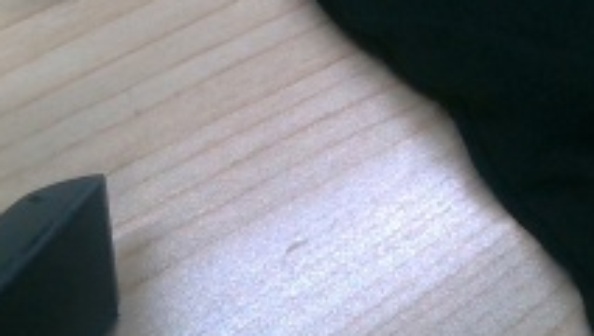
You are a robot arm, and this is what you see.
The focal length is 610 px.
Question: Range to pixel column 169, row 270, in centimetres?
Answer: 10.4

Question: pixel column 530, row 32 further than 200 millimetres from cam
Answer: no

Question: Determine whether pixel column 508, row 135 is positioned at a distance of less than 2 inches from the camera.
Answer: no

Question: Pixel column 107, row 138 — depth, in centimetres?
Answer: 11.5

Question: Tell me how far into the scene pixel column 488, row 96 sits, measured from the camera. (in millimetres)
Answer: 99

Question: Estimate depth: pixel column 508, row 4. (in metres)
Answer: 0.108

